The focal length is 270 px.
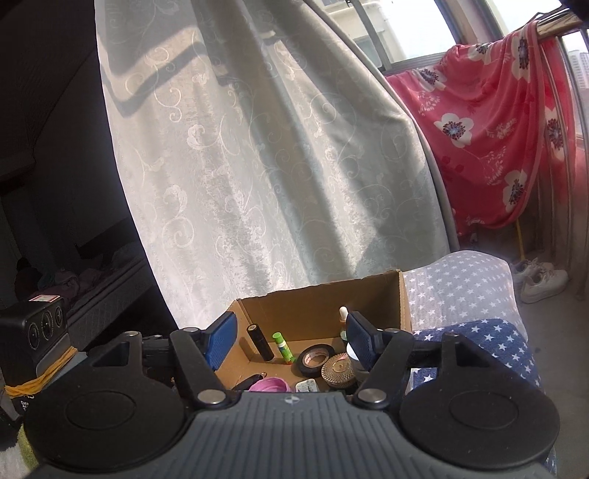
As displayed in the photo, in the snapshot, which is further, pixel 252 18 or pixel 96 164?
pixel 96 164

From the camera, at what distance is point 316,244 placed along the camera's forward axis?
1073 millimetres

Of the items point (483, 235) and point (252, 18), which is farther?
point (483, 235)

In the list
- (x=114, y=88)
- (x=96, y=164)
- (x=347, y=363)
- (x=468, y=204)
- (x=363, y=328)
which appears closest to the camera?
(x=363, y=328)

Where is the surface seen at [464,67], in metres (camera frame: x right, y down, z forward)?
(0.855, -0.912, 0.941)

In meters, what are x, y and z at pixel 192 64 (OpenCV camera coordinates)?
(-0.264, -0.492, 0.571)

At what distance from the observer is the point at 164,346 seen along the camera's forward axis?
0.268 feet

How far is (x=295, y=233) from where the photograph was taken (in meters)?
1.047

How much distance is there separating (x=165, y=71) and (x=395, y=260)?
110.9 cm

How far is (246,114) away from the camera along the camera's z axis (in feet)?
2.895

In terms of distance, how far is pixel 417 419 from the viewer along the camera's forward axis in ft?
0.153

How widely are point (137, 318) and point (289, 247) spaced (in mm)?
1770

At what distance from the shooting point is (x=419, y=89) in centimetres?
118.2

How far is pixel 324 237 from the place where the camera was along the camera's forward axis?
1.055 m

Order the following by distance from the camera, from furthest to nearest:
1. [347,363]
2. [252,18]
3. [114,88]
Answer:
[252,18]
[114,88]
[347,363]

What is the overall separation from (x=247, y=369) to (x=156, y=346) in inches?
16.93

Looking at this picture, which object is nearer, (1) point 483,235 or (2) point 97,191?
(1) point 483,235

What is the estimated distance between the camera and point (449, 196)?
116.4cm

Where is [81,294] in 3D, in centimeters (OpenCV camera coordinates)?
(-167.5, 34.4, 168.9)

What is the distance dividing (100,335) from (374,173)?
200.9 cm

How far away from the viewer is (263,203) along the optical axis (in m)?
0.835

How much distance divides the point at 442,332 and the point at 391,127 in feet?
2.793

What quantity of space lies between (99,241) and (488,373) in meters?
3.313
